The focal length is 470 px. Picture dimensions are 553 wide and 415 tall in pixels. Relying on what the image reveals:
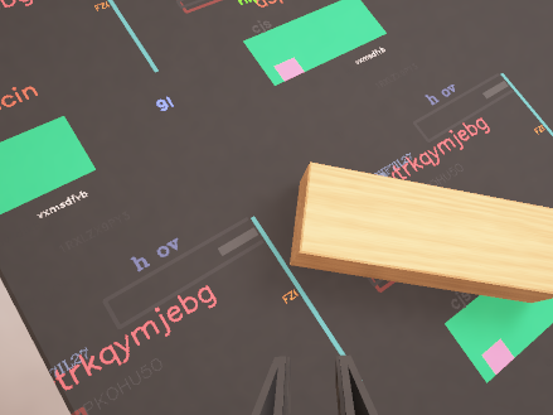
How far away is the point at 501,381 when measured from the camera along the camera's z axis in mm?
210

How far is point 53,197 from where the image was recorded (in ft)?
0.686

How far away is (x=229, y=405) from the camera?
0.626 ft

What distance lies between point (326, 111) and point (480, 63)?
10.6 cm

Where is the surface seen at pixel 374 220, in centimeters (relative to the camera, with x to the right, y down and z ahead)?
(4.3, 0.5, 20.1)

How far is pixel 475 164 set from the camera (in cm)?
24.8

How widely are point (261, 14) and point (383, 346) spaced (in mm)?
187

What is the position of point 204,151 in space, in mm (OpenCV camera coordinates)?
(-35, -27, 227)

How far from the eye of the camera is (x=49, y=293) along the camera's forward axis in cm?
19.6

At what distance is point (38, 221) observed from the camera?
0.671 feet

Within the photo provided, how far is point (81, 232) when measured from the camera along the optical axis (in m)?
0.206

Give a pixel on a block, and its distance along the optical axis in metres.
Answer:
(426, 236), 0.202 metres

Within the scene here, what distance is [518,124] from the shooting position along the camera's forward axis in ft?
0.857
